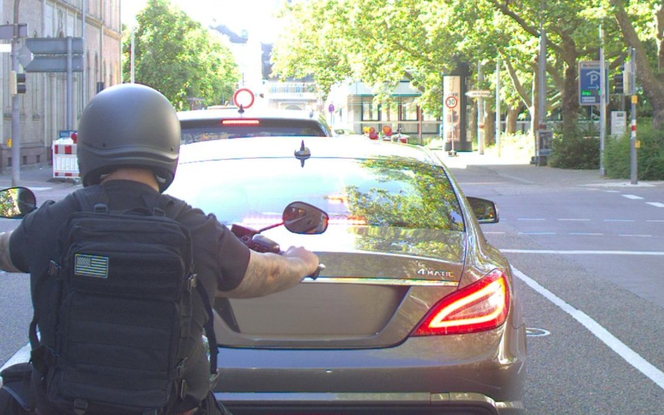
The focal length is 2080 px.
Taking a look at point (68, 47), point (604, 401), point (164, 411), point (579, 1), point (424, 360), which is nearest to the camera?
point (164, 411)

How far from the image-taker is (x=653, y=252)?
2496 cm

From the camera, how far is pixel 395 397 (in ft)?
25.8

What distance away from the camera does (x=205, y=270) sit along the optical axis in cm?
506

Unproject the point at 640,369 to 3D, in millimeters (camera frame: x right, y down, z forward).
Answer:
(1916, 995, 12985)

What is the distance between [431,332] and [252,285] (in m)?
2.85

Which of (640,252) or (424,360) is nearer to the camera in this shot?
(424,360)

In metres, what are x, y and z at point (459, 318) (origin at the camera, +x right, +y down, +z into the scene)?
(0.49, 0.42, 8.00)

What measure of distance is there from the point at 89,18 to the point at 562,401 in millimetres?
68904

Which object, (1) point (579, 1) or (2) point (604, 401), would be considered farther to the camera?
(1) point (579, 1)

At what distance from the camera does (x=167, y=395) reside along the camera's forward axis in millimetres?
4901

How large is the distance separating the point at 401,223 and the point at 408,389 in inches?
28.6

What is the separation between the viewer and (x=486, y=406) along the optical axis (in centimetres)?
804

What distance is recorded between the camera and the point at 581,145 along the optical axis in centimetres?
7173

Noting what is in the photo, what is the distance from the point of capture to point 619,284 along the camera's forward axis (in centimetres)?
2000

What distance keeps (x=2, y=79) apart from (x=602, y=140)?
72.5ft

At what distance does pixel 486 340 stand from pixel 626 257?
16.0 metres

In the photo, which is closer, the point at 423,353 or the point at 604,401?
the point at 423,353

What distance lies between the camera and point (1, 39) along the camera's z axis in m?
59.8

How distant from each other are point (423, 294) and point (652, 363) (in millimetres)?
5819

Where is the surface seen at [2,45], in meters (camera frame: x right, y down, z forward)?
(-8.23, -4.02, 51.89)

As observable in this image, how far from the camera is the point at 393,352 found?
7904 mm

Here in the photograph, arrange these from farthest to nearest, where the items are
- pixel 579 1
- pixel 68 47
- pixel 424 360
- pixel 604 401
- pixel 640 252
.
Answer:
pixel 579 1
pixel 68 47
pixel 640 252
pixel 604 401
pixel 424 360
